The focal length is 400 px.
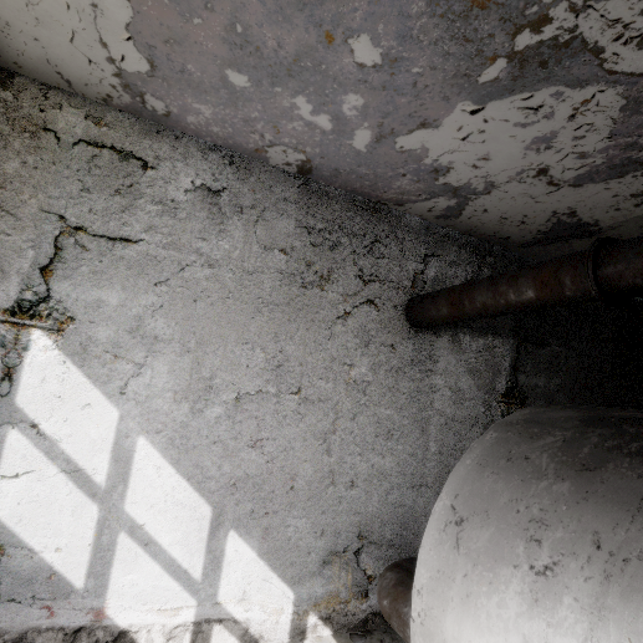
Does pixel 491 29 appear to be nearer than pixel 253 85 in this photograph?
Yes

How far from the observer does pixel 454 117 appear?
4802 millimetres

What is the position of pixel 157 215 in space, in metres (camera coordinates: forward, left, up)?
(5.49, 2.26, 1.44)

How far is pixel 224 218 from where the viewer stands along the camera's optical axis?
5.88 m

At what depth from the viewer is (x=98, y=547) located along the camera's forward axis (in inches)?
187

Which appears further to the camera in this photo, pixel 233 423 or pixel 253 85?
pixel 233 423

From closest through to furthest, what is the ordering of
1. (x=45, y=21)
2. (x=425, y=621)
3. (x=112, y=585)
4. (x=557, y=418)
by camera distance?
(x=425, y=621), (x=557, y=418), (x=45, y=21), (x=112, y=585)

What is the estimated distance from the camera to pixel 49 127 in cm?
508

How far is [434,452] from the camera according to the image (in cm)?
693

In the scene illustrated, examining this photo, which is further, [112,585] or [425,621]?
[112,585]

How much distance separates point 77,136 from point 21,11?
1.31m

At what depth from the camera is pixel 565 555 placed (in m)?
2.47

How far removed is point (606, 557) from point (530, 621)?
619mm

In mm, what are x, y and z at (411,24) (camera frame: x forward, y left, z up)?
(3733, -815, 2703)

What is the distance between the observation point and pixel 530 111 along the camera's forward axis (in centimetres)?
456

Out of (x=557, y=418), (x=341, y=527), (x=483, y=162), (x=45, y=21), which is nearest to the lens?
(x=557, y=418)

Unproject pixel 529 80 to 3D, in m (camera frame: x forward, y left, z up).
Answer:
(4.16, -2.11, 2.45)

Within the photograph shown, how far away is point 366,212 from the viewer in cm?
691

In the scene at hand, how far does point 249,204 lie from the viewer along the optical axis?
6060mm

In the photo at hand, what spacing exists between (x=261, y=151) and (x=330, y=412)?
161 inches

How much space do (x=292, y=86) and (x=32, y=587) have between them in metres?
6.49

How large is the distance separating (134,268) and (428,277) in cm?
487

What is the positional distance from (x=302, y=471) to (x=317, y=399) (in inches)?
43.1
